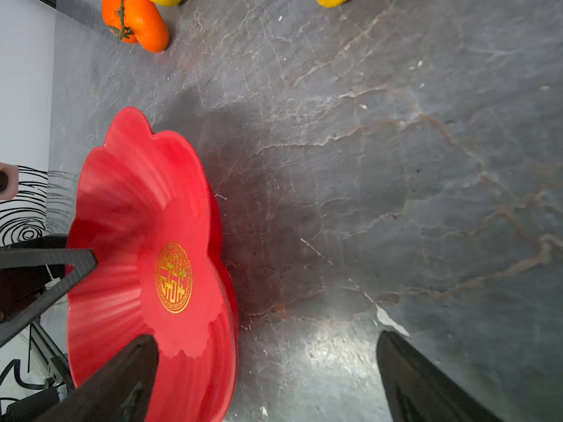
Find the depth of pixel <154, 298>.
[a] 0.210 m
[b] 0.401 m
a
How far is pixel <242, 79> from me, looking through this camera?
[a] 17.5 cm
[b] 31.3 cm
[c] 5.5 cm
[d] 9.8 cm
a
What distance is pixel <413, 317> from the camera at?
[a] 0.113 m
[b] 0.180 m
a
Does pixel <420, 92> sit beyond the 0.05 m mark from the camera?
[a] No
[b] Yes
b
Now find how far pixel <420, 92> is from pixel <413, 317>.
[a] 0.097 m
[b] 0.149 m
a
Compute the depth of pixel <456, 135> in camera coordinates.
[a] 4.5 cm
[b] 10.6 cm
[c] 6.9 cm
b
